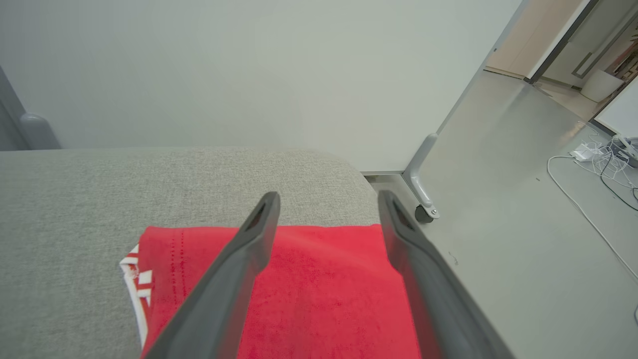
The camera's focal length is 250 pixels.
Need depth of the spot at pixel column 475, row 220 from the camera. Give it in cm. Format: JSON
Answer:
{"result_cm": 88}
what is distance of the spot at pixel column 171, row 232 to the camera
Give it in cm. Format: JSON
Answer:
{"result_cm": 15}
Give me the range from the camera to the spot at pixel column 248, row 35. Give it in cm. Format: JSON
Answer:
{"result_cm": 44}
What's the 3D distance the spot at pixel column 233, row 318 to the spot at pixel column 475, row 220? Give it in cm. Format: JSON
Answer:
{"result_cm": 101}
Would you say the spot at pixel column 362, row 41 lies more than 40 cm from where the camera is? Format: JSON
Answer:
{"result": true}
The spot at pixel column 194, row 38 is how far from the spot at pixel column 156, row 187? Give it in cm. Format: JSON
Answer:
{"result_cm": 32}
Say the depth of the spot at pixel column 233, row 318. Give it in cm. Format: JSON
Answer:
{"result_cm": 6}
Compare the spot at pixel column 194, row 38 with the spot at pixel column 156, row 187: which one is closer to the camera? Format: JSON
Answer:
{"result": "spot at pixel column 156, row 187"}
